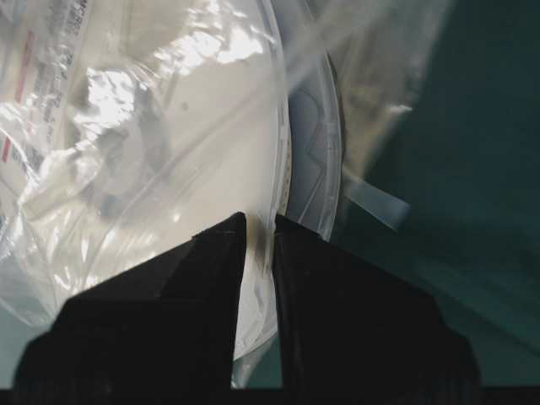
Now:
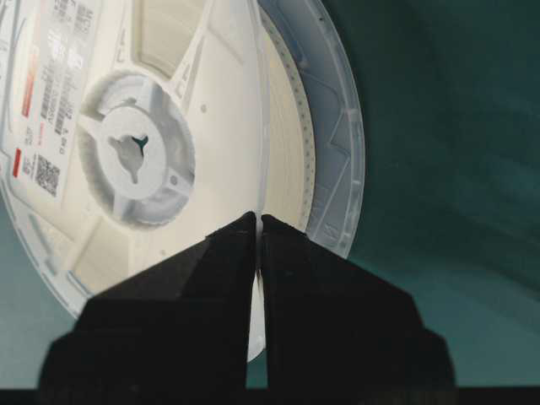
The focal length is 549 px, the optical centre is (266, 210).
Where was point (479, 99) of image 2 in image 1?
out of view
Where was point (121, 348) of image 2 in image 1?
on the gripper
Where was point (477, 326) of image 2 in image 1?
out of view
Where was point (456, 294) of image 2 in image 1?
out of view
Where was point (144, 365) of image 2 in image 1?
on the gripper
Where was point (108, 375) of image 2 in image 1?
on the gripper
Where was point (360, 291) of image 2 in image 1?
on the gripper
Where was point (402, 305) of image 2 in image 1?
on the gripper
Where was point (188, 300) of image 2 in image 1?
on the gripper
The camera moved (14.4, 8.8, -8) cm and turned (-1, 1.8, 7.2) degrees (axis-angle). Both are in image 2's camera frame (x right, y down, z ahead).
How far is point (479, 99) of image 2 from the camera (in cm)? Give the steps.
In image 1: out of view, so can't triangulate
Depth ≈ 14.3 cm
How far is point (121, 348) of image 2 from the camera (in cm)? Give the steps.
In image 1: it moves with the camera, so can't triangulate
Depth ≈ 7.9 cm
